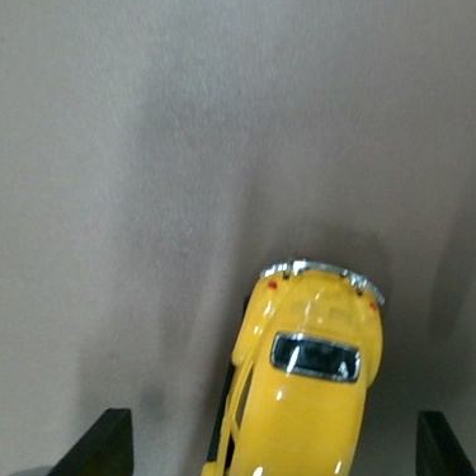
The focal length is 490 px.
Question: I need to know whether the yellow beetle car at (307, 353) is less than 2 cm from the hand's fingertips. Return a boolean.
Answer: False

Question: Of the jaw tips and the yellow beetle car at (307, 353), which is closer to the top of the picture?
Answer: The yellow beetle car at (307, 353)

